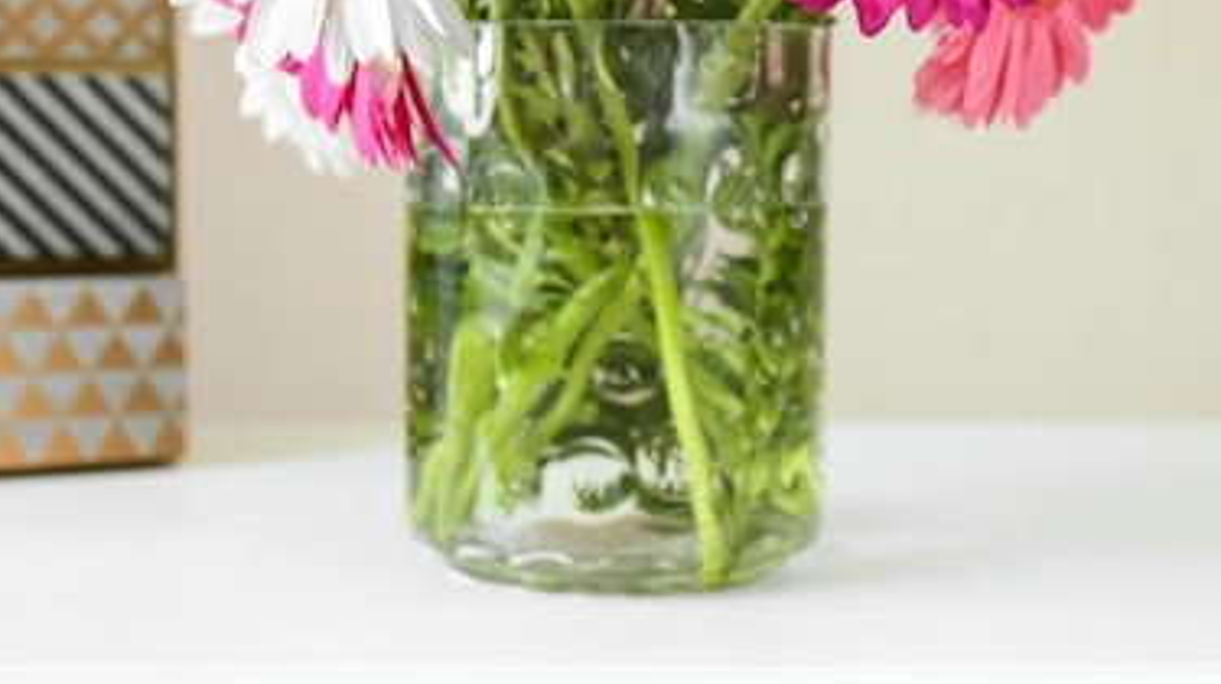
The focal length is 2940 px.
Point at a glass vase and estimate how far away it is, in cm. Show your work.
Location: (617, 307)
Edge pixels: (597, 587), (643, 21)
Size in the image = sqrt((643 - 597)^2 + (587 - 21)^2) = 568 px
Physical size ≈ 15.7 cm
Distance = focal length * physical size / size in the image = 2940 * 15.7 / 568 = 81.3 cm
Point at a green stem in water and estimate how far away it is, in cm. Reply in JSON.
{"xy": [656, 271], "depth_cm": 80.2}
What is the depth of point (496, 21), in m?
0.80
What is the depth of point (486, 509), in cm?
82.5
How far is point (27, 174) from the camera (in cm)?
97.1
